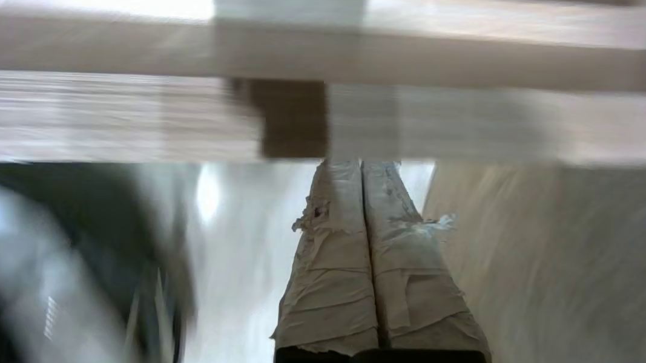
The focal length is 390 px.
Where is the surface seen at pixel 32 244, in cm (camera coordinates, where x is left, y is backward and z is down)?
(28.4, -37.8, 6.2)

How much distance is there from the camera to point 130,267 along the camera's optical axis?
46.8cm

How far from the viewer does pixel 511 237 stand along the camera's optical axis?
0.475 metres

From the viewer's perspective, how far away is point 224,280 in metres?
0.764

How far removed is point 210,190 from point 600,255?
1.747 ft

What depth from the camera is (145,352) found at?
514 mm

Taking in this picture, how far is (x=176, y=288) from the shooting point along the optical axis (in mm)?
754

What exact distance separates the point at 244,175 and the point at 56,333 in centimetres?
32.0

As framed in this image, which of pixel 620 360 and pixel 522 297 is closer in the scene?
pixel 620 360

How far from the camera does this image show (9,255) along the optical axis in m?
0.370

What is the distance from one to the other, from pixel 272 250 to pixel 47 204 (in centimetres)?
40.8

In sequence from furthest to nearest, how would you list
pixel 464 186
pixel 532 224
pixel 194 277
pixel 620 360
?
pixel 194 277 → pixel 464 186 → pixel 532 224 → pixel 620 360

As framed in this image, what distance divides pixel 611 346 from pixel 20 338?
590 millimetres

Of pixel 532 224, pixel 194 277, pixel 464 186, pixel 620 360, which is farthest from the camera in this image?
pixel 194 277

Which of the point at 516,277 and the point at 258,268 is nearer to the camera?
the point at 516,277

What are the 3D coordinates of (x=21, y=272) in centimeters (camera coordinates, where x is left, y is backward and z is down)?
(29.7, -38.0, 9.0)

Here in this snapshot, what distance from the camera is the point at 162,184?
0.627 metres

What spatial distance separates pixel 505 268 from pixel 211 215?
465 millimetres

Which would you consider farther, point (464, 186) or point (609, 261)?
point (464, 186)

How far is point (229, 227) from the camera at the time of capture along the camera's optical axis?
0.694 metres

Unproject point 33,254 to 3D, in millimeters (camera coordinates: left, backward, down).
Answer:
(286, -381, 72)

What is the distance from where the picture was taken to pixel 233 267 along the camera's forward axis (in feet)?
2.457

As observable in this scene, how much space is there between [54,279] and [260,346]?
569mm
